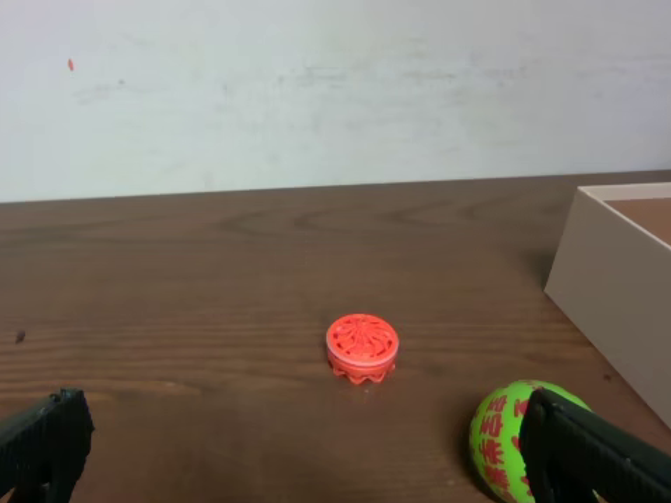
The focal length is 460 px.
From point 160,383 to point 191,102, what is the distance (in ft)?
1.19

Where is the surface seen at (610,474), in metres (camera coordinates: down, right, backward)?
(0.034, 0.041, -0.071)

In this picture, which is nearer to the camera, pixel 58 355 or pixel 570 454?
pixel 570 454

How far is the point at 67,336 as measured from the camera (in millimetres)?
357

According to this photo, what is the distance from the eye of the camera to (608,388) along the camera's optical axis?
332 mm

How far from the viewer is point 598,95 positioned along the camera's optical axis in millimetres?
620

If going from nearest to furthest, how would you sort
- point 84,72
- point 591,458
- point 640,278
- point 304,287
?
point 591,458
point 640,278
point 304,287
point 84,72

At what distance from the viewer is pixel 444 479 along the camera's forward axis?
0.876ft

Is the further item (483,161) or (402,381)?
(483,161)

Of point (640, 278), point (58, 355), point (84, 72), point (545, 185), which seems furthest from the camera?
point (545, 185)

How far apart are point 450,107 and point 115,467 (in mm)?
537

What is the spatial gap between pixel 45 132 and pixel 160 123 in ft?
0.47

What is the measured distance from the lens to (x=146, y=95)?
532 millimetres

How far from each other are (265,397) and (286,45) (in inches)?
15.92

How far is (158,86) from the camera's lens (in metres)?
0.53

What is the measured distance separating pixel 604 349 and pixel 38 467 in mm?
375

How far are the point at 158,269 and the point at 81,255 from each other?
96mm

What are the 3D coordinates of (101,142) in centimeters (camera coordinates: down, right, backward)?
(-13.8, -29.6, -55.2)

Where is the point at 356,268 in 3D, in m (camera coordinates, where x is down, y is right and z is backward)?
(0.017, 0.020, -0.455)

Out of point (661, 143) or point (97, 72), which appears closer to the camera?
point (97, 72)

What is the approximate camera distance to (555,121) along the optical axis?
0.63 m

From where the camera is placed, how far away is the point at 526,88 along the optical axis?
1.967 ft

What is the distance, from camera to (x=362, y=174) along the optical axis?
62.6 centimetres
